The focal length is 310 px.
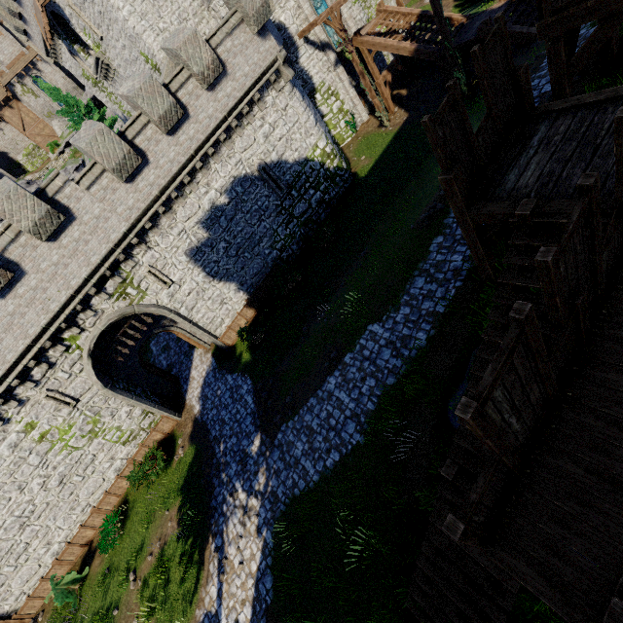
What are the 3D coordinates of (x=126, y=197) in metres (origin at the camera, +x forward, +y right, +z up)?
(14.26, -8.49, 5.24)

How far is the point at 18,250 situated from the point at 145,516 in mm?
13659

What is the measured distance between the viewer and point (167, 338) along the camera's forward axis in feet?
84.2

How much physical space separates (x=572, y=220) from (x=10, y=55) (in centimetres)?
6035

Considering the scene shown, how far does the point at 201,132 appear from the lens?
1540 cm

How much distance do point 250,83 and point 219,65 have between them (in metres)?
1.78

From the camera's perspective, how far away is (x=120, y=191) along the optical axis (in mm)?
14078

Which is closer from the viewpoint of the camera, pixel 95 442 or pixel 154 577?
pixel 154 577

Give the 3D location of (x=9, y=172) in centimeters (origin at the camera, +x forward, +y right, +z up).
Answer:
(4597, -4460, 2047)

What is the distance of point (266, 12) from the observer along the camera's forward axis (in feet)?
50.4

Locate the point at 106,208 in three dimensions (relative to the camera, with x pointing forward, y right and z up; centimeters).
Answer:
(1391, -915, 459)

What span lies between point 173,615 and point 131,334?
525 inches

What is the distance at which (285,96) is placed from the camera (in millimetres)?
17906

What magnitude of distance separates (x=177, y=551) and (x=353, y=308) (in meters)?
12.7

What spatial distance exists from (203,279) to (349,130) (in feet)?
59.1

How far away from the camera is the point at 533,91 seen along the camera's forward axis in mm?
11055

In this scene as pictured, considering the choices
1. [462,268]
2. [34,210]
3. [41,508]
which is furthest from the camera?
[41,508]

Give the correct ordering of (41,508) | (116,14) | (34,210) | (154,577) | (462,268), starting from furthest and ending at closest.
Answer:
1. (116,14)
2. (41,508)
3. (154,577)
4. (34,210)
5. (462,268)

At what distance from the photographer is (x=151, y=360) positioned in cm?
2512

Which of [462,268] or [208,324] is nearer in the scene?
[462,268]

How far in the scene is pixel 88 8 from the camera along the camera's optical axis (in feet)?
66.7

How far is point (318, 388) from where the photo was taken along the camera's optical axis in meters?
12.7

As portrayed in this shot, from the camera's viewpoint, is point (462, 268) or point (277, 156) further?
point (277, 156)
